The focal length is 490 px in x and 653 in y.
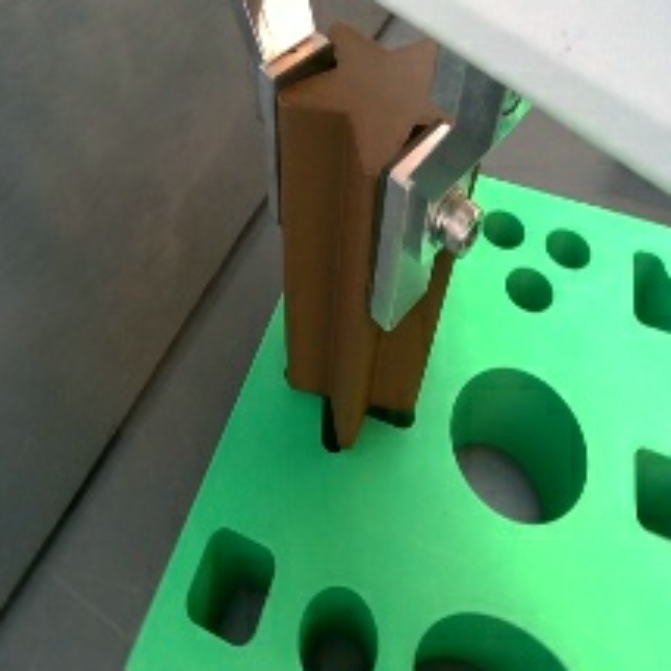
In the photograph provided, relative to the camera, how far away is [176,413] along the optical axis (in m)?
0.261

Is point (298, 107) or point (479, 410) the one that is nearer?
point (298, 107)

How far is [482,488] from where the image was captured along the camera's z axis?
237 millimetres

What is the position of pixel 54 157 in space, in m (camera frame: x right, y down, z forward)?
(-0.143, -0.068, 0.241)

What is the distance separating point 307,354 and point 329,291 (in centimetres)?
2.4

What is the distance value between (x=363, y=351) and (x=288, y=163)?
0.173 ft

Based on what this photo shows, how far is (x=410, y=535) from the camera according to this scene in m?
0.179

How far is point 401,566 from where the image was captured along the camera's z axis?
173mm

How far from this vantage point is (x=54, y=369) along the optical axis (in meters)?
0.230

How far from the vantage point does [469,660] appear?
195 millimetres

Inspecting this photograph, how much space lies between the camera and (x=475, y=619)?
169 millimetres

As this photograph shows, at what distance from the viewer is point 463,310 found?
228 mm

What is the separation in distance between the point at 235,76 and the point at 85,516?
0.737 ft

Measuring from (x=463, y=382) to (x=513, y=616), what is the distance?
0.072 meters

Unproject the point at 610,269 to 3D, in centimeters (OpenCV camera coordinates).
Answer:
(13.2, -2.4, 24.1)

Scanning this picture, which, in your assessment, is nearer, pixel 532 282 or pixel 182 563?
pixel 182 563

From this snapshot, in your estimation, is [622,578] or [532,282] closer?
[622,578]

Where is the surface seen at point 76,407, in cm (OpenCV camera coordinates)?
(-12.9, 2.7, 23.6)

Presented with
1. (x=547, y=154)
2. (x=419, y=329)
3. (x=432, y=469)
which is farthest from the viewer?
(x=547, y=154)

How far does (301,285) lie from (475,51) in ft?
0.309

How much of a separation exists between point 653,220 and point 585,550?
0.228 meters

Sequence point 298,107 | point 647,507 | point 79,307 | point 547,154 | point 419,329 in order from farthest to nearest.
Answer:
1. point 547,154
2. point 79,307
3. point 647,507
4. point 419,329
5. point 298,107

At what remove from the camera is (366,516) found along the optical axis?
0.597ft
